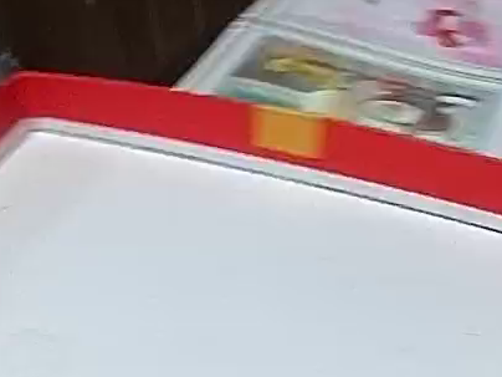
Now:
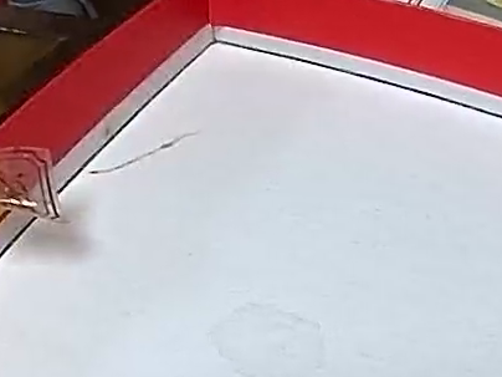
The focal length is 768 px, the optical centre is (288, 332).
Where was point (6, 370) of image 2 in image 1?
out of view
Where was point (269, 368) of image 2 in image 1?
[29, 373]
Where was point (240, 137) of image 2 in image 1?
[38, 207]
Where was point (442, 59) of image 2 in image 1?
[200, 129]
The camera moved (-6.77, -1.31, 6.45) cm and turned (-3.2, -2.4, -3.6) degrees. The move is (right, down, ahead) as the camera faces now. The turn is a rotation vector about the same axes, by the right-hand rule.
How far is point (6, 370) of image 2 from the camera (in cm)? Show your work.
In image 1: out of view, so can't triangulate
Depth ~ 17.1 cm
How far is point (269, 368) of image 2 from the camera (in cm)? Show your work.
In image 1: (29, 373)
Lens distortion: too large to triangulate
Depth ~ 17.0 cm
